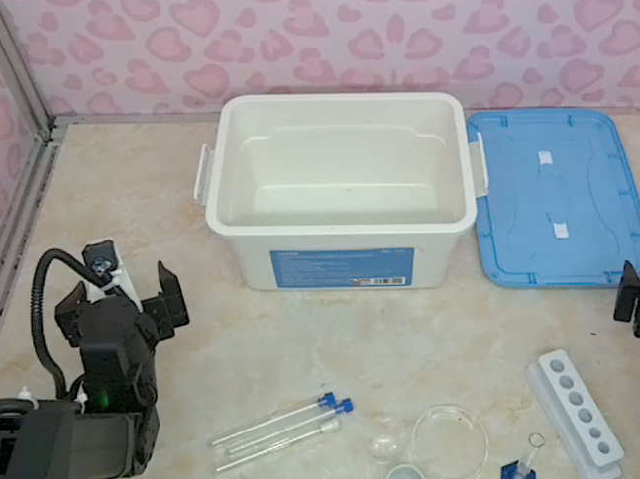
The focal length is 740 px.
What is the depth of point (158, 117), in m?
1.27
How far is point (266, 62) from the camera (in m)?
1.19
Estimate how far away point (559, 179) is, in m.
1.14
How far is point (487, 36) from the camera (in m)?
1.16
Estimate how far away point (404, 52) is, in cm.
117.0
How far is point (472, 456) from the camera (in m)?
0.88
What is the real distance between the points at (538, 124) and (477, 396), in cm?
49.3
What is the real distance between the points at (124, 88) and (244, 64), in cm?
20.7
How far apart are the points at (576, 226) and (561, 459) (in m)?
0.34
